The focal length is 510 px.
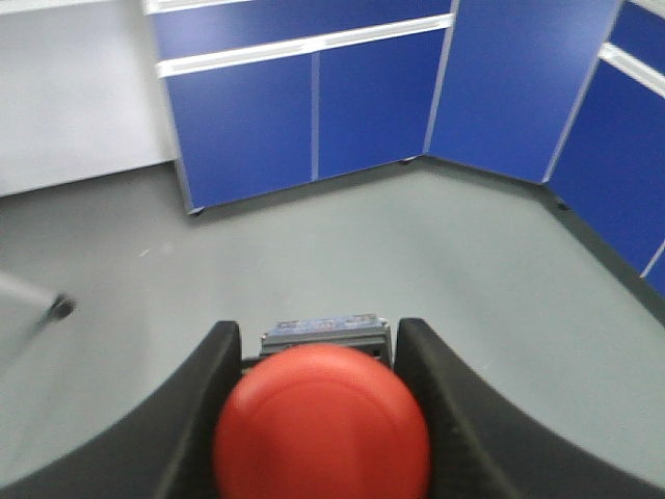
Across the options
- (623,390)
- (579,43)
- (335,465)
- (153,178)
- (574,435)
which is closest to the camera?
(335,465)

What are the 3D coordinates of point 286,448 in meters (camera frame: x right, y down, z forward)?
(-0.006, 0.038, 0.088)

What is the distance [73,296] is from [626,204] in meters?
1.471

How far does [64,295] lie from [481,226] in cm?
119.1

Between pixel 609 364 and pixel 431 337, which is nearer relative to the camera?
pixel 431 337

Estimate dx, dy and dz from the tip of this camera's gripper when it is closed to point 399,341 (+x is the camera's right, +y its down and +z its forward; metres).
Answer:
(0.017, -0.005, -0.008)

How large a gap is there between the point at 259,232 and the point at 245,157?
0.766 feet

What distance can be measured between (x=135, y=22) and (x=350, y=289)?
0.941 metres

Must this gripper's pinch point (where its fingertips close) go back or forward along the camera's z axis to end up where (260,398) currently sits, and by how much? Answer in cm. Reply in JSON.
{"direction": "back", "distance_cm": 3.0}

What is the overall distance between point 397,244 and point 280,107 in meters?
0.520

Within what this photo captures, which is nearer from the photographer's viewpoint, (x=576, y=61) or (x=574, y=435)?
(x=574, y=435)

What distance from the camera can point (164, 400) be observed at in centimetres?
8.3

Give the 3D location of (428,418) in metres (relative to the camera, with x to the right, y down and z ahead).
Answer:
(0.019, 0.035, 0.093)

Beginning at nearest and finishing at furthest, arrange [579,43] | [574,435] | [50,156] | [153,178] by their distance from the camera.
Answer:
[574,435]
[579,43]
[50,156]
[153,178]

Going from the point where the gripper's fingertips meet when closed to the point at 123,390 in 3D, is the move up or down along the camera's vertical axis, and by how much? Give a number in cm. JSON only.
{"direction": "down", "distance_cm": 34.3}

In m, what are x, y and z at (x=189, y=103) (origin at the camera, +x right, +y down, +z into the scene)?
(-0.329, -0.308, 1.289)

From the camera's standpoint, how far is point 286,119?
1.427 meters

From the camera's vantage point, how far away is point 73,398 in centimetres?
116.7

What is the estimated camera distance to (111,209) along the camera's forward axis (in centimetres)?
164.3

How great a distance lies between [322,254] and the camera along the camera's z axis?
148.7cm

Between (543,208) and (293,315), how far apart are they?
872mm

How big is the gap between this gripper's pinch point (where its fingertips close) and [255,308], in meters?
1.251

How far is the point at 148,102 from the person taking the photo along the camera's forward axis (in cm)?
160.0

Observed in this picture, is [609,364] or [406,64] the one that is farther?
[406,64]

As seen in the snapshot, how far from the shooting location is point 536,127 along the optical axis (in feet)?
4.928

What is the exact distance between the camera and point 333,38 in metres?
1.312

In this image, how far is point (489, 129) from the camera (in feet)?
5.153
